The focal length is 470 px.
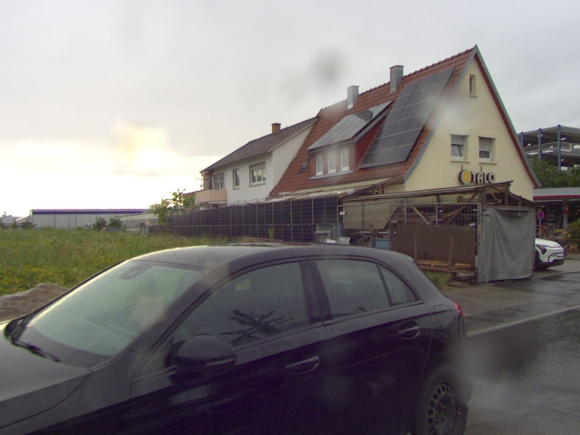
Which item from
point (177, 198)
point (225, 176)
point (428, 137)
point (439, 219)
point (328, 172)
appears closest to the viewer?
point (439, 219)

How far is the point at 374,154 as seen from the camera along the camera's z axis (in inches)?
882

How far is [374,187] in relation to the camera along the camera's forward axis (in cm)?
1859

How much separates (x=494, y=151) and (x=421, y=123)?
13.8 feet

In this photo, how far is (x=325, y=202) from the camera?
18800mm

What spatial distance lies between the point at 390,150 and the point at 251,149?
49.7 ft

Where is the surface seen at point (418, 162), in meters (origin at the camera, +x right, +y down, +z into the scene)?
(5.28, -2.19, 19.76)

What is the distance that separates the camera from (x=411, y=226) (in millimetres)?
14807

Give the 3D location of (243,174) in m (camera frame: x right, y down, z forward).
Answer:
(-3.43, -2.97, 33.79)

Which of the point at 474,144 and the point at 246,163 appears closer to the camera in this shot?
the point at 474,144

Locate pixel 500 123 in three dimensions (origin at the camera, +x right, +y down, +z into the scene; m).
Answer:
(9.77, -4.21, 22.57)

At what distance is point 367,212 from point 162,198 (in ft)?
94.6

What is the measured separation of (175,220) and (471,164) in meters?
23.6

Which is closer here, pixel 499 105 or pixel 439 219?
pixel 439 219

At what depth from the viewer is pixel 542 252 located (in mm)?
16081

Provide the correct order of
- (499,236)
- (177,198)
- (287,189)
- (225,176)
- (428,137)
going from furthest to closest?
(177,198)
(225,176)
(287,189)
(428,137)
(499,236)

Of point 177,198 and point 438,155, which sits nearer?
point 438,155

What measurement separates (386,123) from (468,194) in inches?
406

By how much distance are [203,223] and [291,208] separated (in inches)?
471

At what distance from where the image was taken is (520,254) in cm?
1368

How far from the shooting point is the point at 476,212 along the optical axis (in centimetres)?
1566

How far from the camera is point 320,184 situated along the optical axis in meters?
24.7

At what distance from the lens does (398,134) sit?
21.8 m
